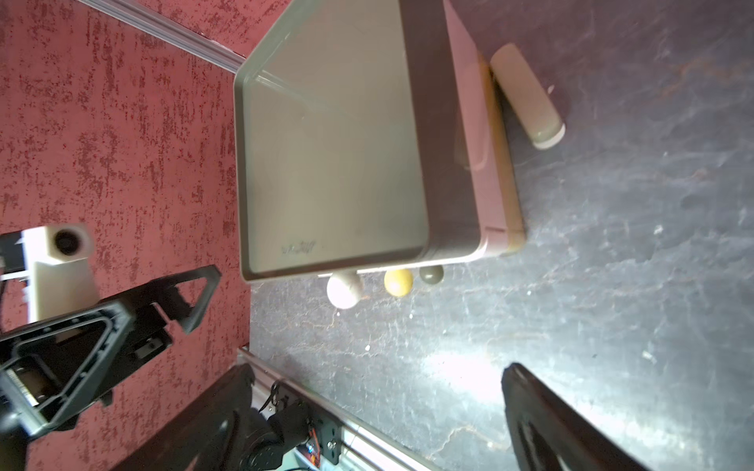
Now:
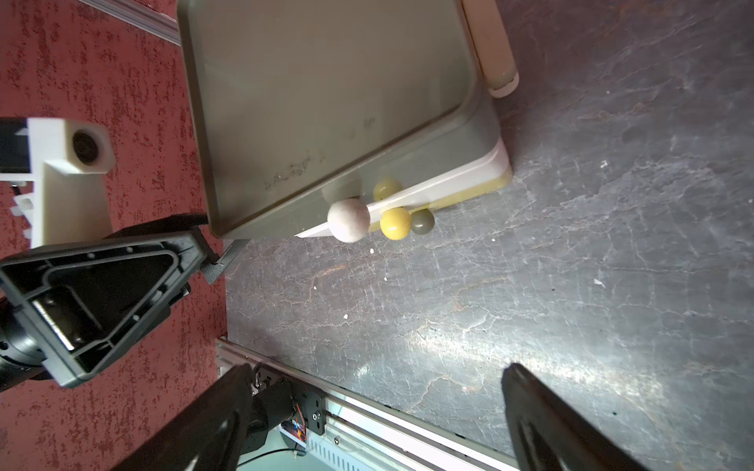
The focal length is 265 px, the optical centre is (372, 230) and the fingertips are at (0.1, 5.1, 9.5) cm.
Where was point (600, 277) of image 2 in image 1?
[650, 350]
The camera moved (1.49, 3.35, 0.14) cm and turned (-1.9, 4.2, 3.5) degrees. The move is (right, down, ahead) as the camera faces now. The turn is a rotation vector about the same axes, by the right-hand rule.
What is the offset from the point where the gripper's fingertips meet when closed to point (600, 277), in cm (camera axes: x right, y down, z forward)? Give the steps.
In image 1: (650, 350)
Lens distortion: small, but non-square pixels can throw off triangulation
Estimated depth ≈ 24.5 cm
Right of the camera ≈ 21.2 cm
Down from the camera ≈ 4.1 cm
From the fingertips = (right, down, depth) - fingertips = (21.2, 4.1, 24.5) - (0.1, 5.1, 9.5) = (21.1, -1.0, 15.0) cm
Would the fingertips close on that exact spot? no
